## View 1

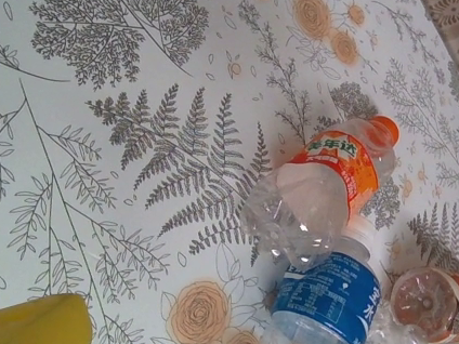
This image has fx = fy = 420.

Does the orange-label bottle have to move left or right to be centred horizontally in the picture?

Left.

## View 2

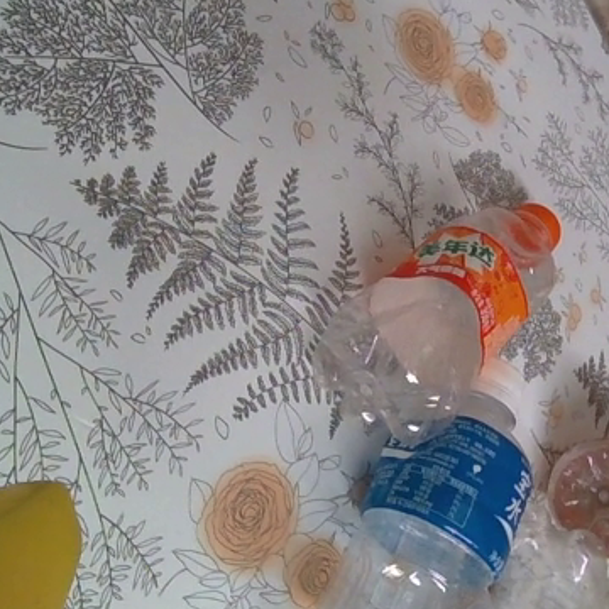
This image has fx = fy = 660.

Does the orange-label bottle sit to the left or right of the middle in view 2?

Right.

